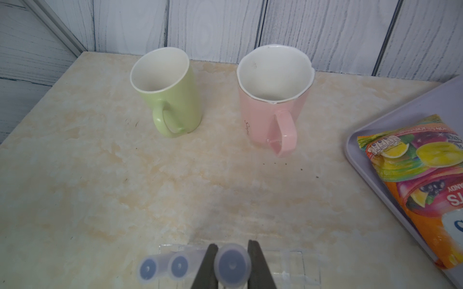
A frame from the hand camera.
Seen from the camera, the pink mug near x=275, y=72 lies at a depth of 20.8 cm.
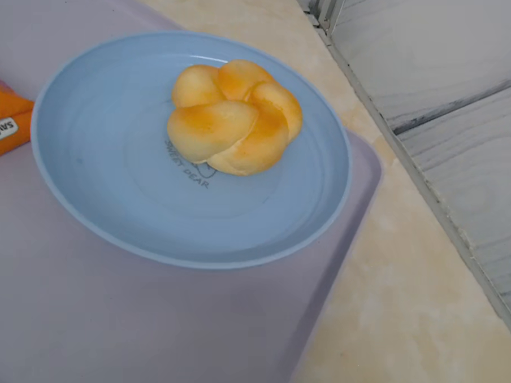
Seen from the camera, the blue plate near x=191, y=216 lies at a depth of 21.4 cm.
